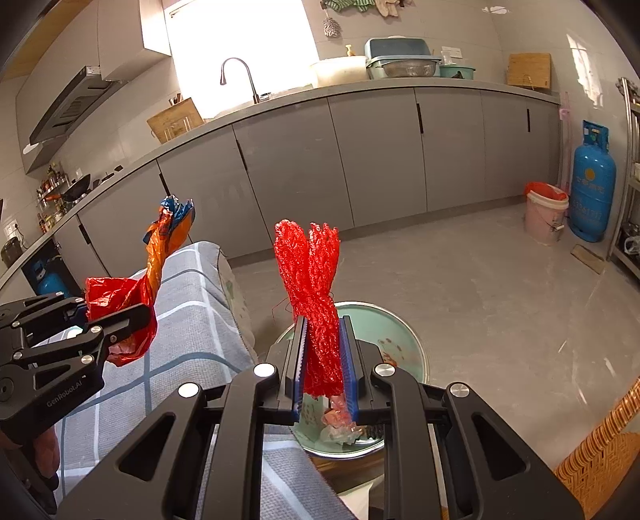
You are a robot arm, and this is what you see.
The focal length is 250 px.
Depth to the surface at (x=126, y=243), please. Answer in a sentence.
The surface at (x=126, y=243) sits about 115.6 cm away.
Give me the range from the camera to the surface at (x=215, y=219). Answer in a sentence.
It's 115.0 cm away.
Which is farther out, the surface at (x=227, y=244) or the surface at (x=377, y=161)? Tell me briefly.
Looks like the surface at (x=227, y=244).
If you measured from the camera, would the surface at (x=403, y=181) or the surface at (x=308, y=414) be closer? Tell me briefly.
Going with the surface at (x=308, y=414).
